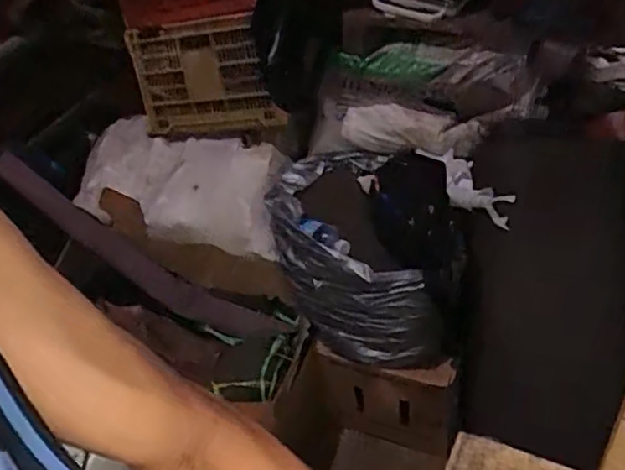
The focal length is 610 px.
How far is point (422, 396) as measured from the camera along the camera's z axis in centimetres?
148.2

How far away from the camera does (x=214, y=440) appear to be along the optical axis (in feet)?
1.161

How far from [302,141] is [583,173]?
666 millimetres

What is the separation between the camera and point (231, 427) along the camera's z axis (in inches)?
14.31

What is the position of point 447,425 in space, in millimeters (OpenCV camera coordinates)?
(334, 469, 1507)

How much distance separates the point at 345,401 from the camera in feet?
4.970

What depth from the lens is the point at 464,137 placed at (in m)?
1.401

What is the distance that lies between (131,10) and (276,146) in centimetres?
55.8

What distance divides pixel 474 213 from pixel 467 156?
7.12 inches

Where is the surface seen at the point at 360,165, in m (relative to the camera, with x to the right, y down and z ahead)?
(0.118, -0.169, 1.490)

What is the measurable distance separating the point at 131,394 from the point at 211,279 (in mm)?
1336

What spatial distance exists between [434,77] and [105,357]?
1.211m

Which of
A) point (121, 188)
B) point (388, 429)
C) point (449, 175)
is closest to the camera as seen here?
point (449, 175)

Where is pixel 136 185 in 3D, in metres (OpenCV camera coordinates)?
(-0.507, -0.143, 1.752)

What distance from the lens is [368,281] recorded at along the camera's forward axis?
1.279 metres

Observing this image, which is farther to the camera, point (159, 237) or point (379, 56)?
point (159, 237)

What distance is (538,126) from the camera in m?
1.309

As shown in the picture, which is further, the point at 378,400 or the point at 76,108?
the point at 76,108

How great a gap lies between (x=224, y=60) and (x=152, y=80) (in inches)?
10.41

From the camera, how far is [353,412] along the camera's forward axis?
1.516m

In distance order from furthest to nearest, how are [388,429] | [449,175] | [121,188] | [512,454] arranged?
[121,188]
[388,429]
[449,175]
[512,454]

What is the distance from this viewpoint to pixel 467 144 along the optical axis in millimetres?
1414

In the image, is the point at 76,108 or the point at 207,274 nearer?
the point at 207,274
